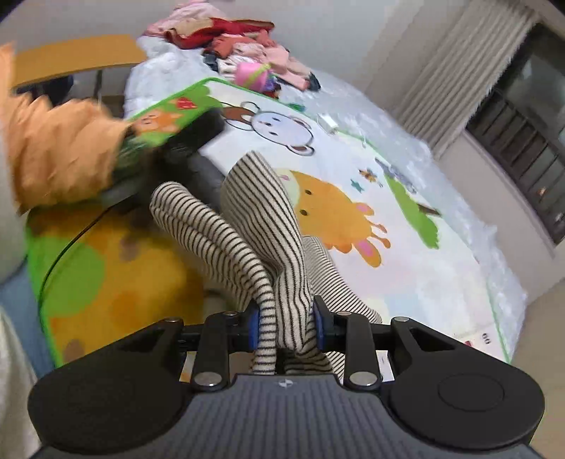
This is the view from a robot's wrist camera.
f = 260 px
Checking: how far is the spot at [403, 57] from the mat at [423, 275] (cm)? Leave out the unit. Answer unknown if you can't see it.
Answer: 209.9
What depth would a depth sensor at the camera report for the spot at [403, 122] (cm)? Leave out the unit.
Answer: 207.9
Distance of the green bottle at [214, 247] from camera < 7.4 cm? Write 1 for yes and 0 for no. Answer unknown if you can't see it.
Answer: unknown
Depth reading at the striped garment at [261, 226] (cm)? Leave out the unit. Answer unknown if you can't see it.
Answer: 11.5
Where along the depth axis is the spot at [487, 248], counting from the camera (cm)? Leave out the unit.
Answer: 87.6
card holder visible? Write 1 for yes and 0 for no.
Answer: 0
